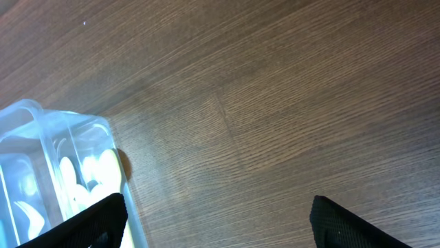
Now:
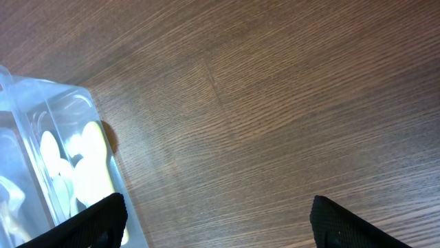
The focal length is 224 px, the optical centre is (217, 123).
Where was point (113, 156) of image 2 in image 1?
[126, 182]
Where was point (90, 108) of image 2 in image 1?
[107, 136]
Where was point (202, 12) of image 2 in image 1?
[215, 51]
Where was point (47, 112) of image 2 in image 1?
[67, 139]
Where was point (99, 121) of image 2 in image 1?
[115, 149]
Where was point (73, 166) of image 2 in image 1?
[89, 192]
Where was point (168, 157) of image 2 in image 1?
[180, 185]
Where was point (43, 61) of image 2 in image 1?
[67, 92]
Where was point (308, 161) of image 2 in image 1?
[316, 193]
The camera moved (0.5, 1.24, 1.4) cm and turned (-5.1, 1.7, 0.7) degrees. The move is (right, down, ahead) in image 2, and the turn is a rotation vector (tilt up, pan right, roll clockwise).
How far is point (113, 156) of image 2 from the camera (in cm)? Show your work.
Same point in image 1: (126, 182)
Lens distortion: small
Corrected for the turn = (126, 182) rotated by (5.1, -1.7, -0.7) degrees = (121, 163)
Disparity in x = 121 - 113 = 8 px, too small to triangulate
Depth ≈ 28.3 cm
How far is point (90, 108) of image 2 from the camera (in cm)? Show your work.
Same point in image 1: (107, 136)
Lens distortion: small
Corrected for the turn = (107, 136) rotated by (5.1, -1.7, -0.7) degrees = (99, 117)
Disparity in x = 99 - 90 = 9 px, too small to triangulate
Depth ≈ 28.3 cm
